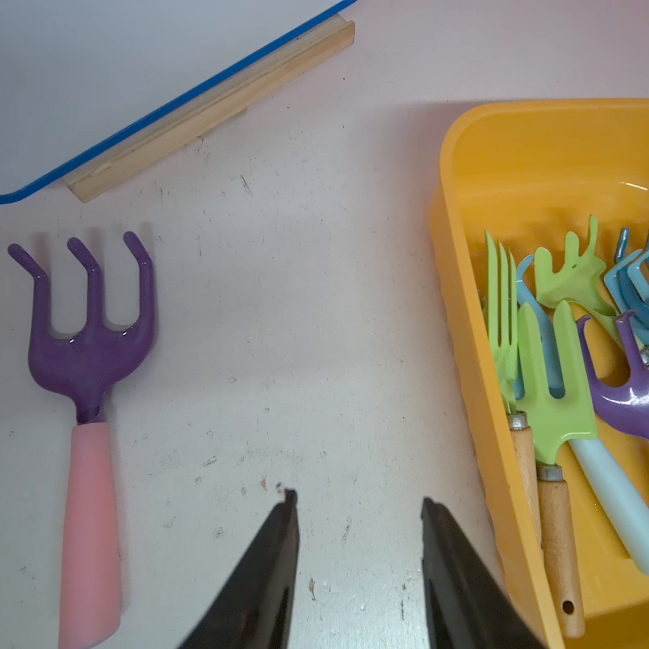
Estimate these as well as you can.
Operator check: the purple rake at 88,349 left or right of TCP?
Left

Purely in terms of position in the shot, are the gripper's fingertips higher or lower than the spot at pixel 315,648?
Higher

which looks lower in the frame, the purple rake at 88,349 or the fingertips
The fingertips

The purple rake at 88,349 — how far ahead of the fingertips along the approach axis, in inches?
5.0 inches

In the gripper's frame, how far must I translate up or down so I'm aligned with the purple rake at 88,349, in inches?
1.1 inches down

